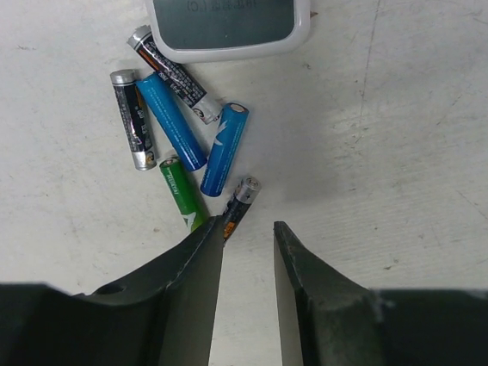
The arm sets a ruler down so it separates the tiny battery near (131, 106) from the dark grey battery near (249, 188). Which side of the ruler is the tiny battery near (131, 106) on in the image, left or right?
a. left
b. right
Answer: a.
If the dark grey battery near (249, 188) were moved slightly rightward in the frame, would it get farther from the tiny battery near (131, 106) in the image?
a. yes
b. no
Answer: a.
